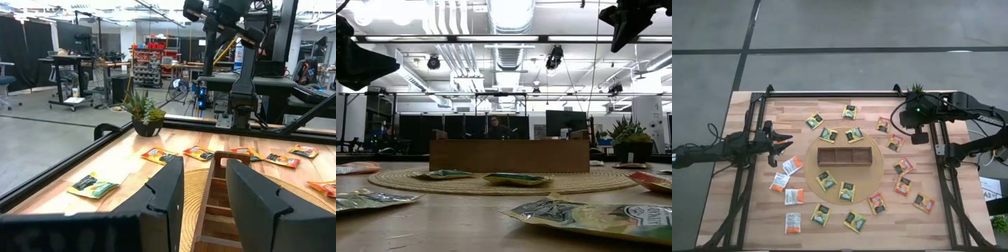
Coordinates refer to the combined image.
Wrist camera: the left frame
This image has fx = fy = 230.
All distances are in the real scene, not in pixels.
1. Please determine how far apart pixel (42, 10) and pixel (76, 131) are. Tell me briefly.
My estimate is 3.058 metres.
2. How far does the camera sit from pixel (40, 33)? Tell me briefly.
It's 4.374 metres away.
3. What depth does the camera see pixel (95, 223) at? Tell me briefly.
Roughly 0.037 metres from the viewpoint.
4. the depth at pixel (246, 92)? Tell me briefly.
I'd say 0.670 metres.
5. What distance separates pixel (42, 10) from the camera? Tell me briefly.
Somewhere near 4.335 metres.
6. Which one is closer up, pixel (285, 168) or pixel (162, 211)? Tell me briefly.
Going with pixel (162, 211).
